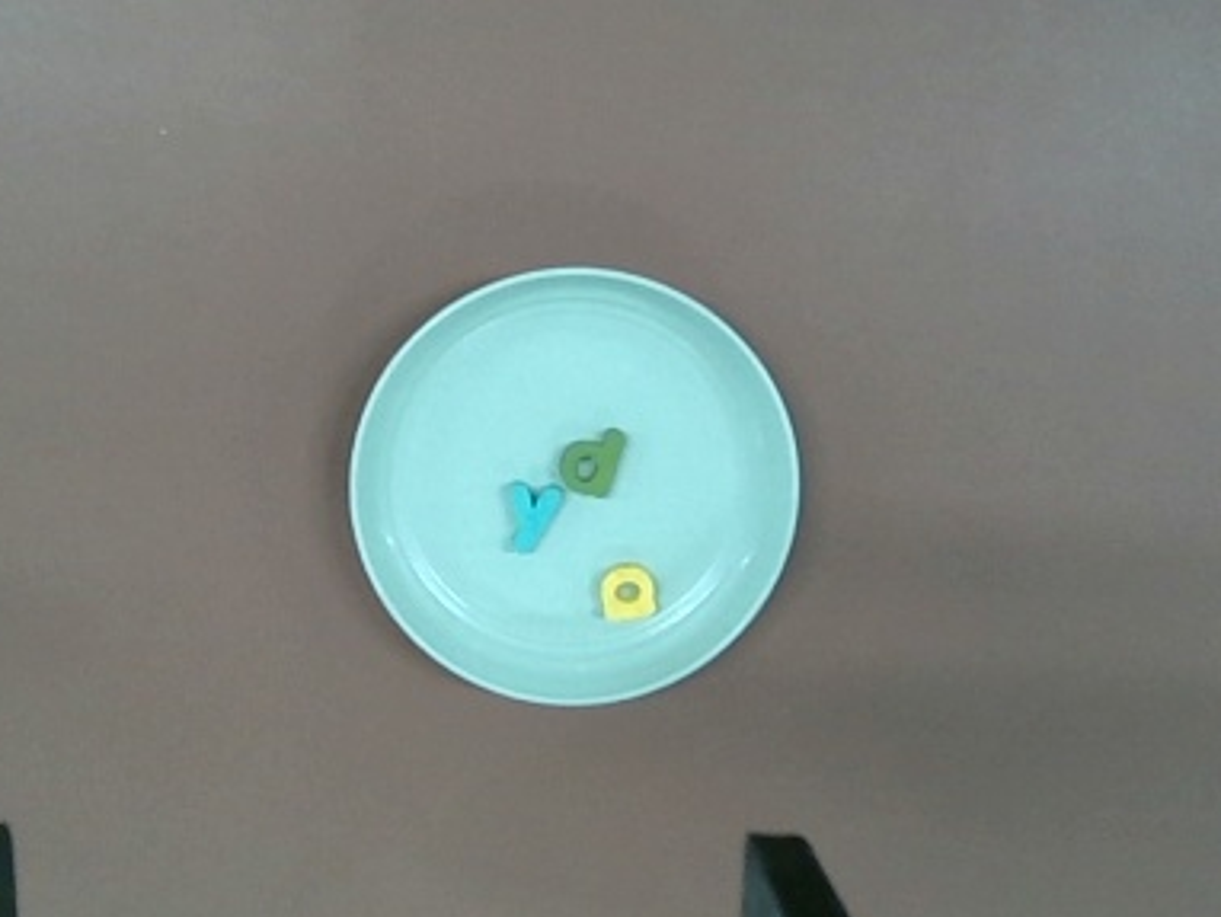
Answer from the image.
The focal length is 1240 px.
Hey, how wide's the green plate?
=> 0.199 metres.
